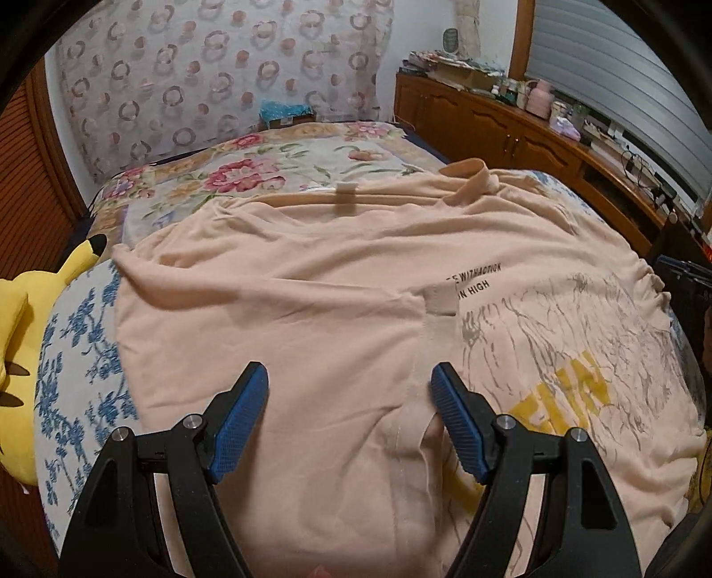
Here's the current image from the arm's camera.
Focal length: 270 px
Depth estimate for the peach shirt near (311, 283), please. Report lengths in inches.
6.1 in
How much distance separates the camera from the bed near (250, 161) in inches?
33.4 in
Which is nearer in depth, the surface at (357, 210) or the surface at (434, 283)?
The surface at (434, 283)
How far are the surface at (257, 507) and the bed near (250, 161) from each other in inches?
39.7 in
